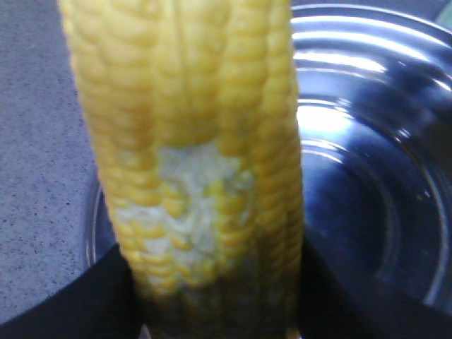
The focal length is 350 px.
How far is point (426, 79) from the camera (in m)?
0.185
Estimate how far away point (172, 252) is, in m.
0.079
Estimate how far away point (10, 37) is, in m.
0.392
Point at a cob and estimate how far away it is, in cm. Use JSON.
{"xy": [186, 84], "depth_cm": 6.4}
